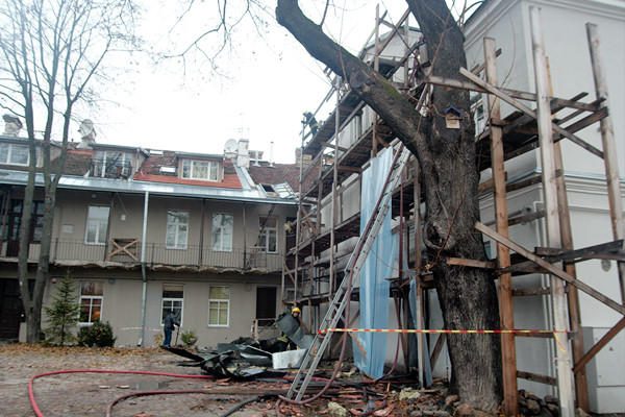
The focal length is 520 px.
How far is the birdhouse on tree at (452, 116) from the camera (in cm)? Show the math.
Edge pixels: (453, 107), (453, 129)
Physical size ≈ 31.0 cm
Apparent size = 129 - 107 = 22 px
Distance = focal length * physical size / apparent size = 520 * 31.0 / 22 = 732.7 cm
